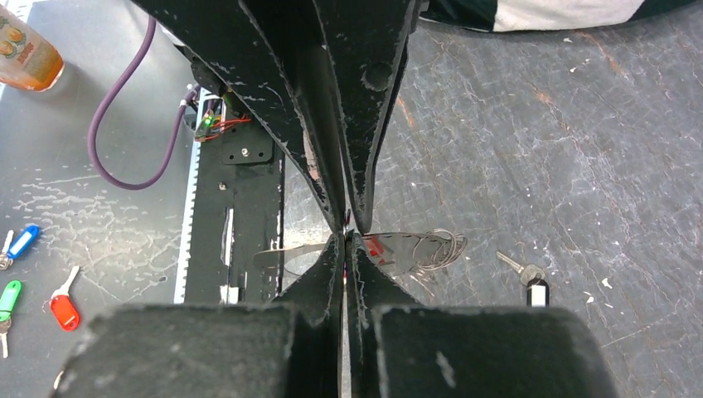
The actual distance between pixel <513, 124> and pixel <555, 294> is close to 20 centimeters.
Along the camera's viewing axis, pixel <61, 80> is 56 centimeters out.
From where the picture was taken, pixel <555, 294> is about 37 centimeters away.
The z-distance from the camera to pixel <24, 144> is 53 centimeters.
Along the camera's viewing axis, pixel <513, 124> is 44 centimeters out.
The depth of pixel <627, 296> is 37 centimeters.
